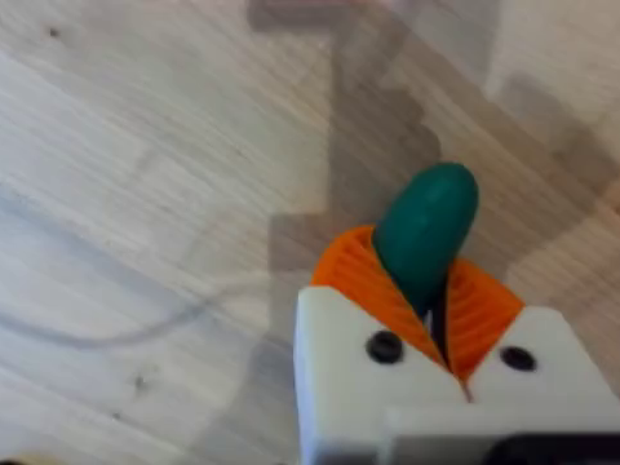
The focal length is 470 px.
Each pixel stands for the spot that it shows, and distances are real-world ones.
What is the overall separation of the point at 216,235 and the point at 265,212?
2.3cm

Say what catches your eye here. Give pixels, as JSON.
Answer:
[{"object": "vegetable", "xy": [425, 233]}]

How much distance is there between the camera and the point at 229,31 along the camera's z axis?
164 mm

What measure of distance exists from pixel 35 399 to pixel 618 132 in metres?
0.289

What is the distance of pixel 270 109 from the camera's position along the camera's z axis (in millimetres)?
177

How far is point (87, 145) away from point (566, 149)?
0.617 ft

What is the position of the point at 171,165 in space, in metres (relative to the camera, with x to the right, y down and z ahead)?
(-0.055, -0.026, 0.183)

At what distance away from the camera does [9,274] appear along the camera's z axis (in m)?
0.197

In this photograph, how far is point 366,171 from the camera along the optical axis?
0.190 m

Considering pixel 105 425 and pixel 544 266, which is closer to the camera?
pixel 544 266

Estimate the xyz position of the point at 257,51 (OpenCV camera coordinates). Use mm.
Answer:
(-19, -65, 168)

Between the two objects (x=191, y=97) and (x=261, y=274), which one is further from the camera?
(x=261, y=274)

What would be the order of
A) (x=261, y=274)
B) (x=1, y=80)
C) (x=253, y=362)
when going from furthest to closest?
1. (x=253, y=362)
2. (x=261, y=274)
3. (x=1, y=80)

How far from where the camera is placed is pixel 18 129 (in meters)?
0.171

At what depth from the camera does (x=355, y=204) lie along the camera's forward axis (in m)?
0.196

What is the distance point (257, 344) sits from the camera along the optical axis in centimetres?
22.3

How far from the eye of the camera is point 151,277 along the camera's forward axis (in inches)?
7.98

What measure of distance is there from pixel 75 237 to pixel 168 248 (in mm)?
38
